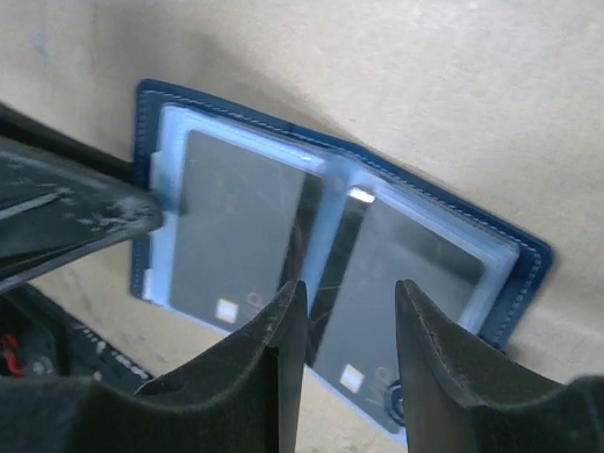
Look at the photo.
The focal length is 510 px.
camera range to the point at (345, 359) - 7.9 inches
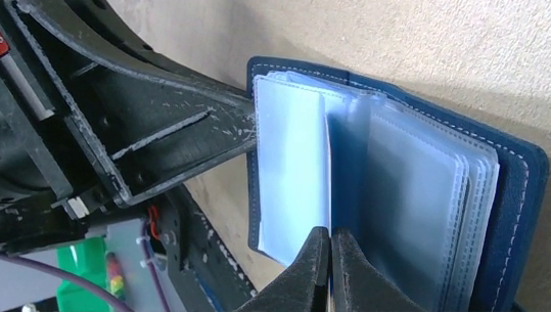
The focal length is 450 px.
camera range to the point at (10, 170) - 9.2 inches
